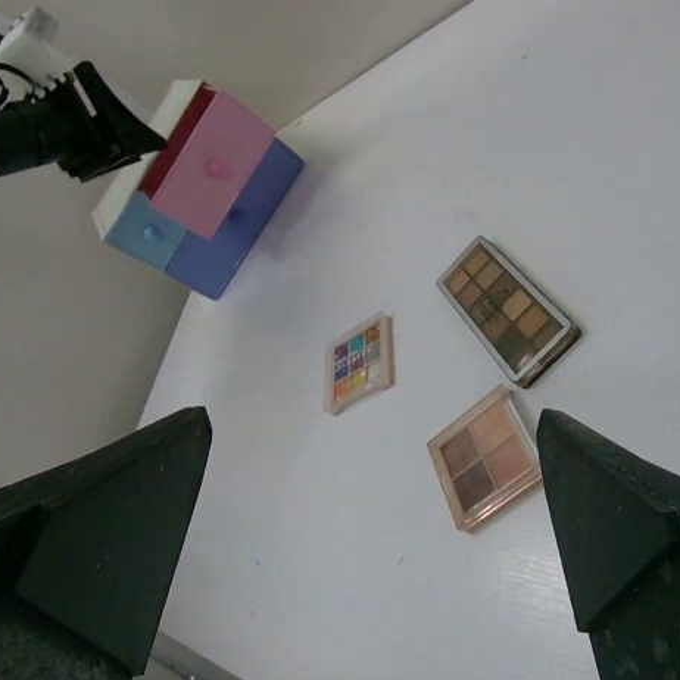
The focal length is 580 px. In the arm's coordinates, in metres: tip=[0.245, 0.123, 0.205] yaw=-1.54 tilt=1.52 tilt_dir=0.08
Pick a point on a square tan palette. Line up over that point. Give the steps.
Square tan palette: pixel (486, 462)
Going straight down, the gripper lands at: (677, 570)
Offset right in the image ≈ -0.092 m
Offset up in the image ≈ 0.080 m
Image right, in the arm's axes = (cos(yaw), sin(yaw)) = (cos(-1.54), sin(-1.54)) = (0.031, -1.000)
Image up, in the arm's axes = (-sin(yaw), cos(yaw)) = (1.000, 0.031)
Move = offset right · image right + offset up · image up = -0.092 · (0.031, -1.000) + 0.080 · (1.000, 0.031) = (0.077, 0.094) m
Target = tip + move = (0.245, 0.123) + (0.077, 0.094) = (0.322, 0.217) m
Distance to move = √(0.077² + 0.094²) = 0.122 m
Already lined up (within 0.02 m)? 0.122 ≥ 0.02, so no
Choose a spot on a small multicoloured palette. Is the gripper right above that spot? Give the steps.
Small multicoloured palette: pixel (361, 353)
Going straight down, the gripper lands at: (677, 570)
Offset right in the image ≈ -0.206 m
Offset up in the image ≈ 0.215 m
Image right, in the arm's axes = (cos(yaw), sin(yaw)) = (cos(-1.54), sin(-1.54)) = (0.031, -1.000)
Image up, in the arm's axes = (-sin(yaw), cos(yaw)) = (1.000, 0.031)
Move = offset right · image right + offset up · image up = -0.206 · (0.031, -1.000) + 0.215 · (1.000, 0.031) = (0.209, 0.213) m
Target = tip + move = (0.245, 0.123) + (0.209, 0.213) = (0.454, 0.336) m
Distance to move = √(0.209² + 0.213²) = 0.298 m
Lined up (within 0.02 m)? 0.298 ≥ 0.02, so no
